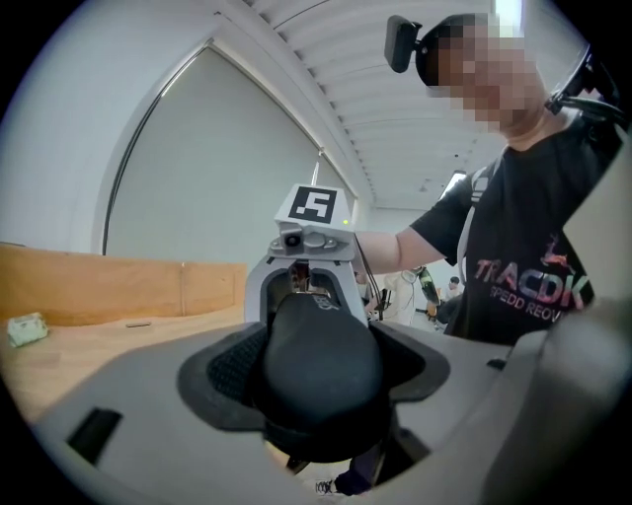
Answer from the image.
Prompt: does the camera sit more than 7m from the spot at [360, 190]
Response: no

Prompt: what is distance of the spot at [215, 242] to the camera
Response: about 0.96m

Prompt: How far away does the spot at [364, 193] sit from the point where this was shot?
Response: about 3.41m

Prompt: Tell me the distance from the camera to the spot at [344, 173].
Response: about 2.47m

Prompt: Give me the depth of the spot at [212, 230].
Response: about 0.93m

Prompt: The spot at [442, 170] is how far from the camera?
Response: about 1.88m

